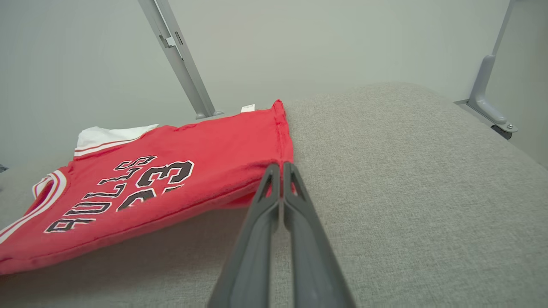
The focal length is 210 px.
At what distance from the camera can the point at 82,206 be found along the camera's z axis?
0.891ft

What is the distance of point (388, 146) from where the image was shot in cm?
26.2

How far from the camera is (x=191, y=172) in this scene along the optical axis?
284 mm

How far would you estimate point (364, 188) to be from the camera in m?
0.222

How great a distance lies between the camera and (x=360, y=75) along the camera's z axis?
0.694 metres

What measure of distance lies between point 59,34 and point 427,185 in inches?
37.87

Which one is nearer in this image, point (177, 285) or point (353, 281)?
point (353, 281)

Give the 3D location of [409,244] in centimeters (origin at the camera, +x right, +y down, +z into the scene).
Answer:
(11.2, 7.5, 17.3)

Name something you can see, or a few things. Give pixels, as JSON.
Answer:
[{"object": "garment", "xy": [171, 188]}]

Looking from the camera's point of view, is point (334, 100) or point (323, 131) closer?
point (323, 131)

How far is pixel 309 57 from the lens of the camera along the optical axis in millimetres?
652

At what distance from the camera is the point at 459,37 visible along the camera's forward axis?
627 mm

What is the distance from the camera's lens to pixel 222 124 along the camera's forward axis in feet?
1.237

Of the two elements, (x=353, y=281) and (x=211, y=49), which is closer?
(x=353, y=281)

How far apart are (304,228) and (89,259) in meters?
0.273

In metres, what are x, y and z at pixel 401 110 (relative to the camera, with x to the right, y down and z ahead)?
(0.195, -0.068, 0.320)

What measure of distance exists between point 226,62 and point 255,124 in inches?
15.78

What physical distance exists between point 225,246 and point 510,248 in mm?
237
